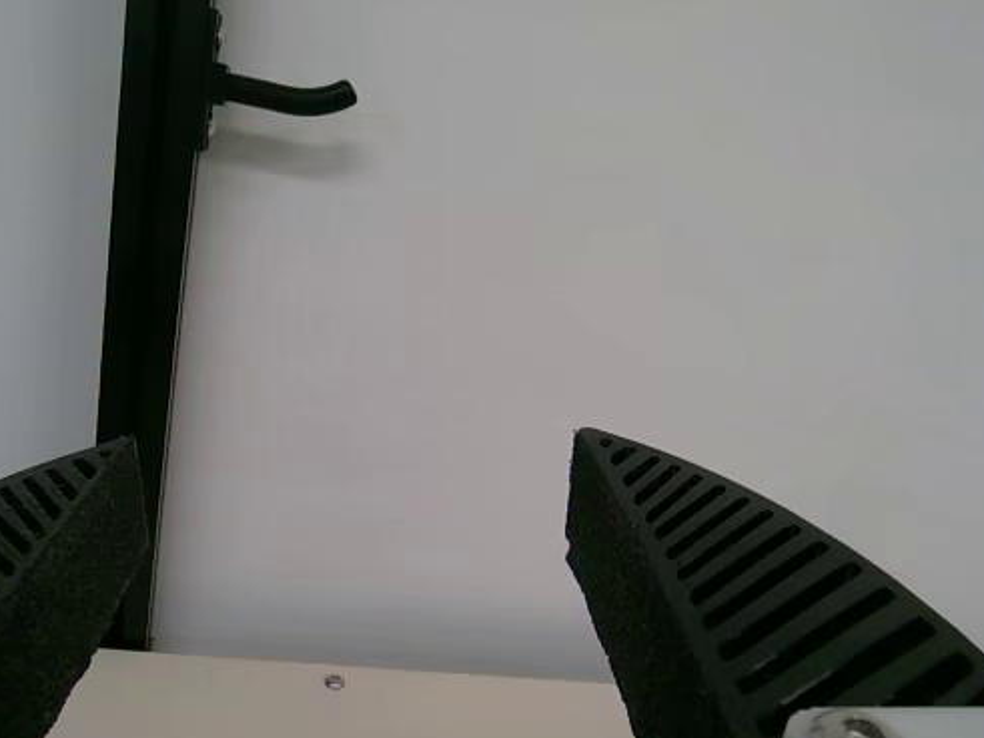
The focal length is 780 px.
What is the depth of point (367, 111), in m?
0.52
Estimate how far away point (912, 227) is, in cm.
58.8
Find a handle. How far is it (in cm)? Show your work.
Location: (287, 95)
Endpoints: (213, 83), (356, 103)
Size in the image = sqrt((356 - 213)**2 + (103 - 83)**2) = 144 px
Real size ~ 9.0 cm
Distance = focal length * real size / size in the image = 780 * 9.0 / 144 = 48.8 cm
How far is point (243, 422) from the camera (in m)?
0.56
